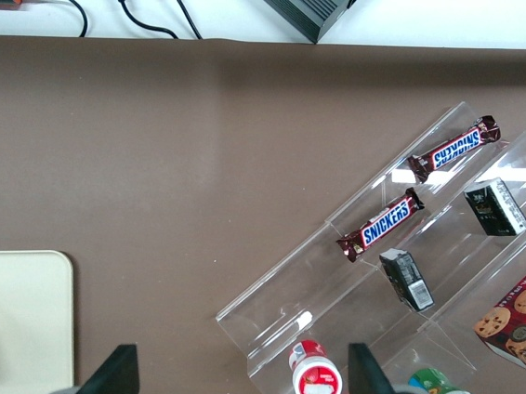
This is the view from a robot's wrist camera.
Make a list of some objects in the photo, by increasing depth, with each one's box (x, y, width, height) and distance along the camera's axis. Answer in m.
- small black box: [379, 248, 55, 63]; 0.442 m
- brown candy bar: [336, 188, 88, 74]; 0.516 m
- brown candy bar: [407, 115, 94, 68]; 0.553 m

